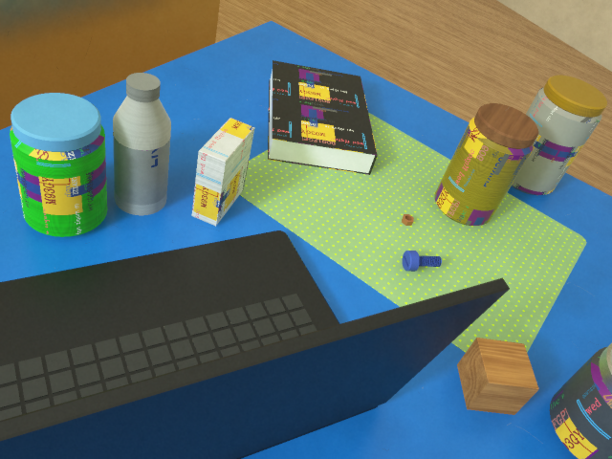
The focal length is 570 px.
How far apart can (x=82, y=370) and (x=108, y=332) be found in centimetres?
4.0

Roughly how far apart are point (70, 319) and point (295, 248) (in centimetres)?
22.9

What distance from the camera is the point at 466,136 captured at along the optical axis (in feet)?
2.141

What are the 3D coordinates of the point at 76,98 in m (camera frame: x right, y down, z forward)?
(-0.211, -0.120, 0.521)

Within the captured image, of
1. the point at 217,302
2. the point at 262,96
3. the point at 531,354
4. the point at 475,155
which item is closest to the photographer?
the point at 217,302

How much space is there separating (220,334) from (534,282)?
0.374 m

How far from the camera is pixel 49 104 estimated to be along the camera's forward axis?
0.505 meters

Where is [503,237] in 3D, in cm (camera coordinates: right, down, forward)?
(24.4, 1.0, 70.3)

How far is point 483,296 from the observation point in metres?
0.333

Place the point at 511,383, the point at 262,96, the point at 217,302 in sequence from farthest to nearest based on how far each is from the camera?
1. the point at 262,96
2. the point at 217,302
3. the point at 511,383

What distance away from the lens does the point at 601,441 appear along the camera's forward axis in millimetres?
472

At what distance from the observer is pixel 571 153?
73.3 cm

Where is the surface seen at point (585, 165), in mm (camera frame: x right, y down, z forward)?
(1093, -248, 2221)

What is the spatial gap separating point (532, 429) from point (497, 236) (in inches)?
10.16

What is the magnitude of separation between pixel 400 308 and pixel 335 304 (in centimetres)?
26.2

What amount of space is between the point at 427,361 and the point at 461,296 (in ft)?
0.366

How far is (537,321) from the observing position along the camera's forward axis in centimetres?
61.2

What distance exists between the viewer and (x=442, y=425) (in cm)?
49.6

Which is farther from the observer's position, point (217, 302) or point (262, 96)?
point (262, 96)

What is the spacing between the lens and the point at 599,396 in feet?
1.518

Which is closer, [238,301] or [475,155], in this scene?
[238,301]

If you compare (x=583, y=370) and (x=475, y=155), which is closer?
(x=583, y=370)

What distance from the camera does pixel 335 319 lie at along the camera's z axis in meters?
0.539
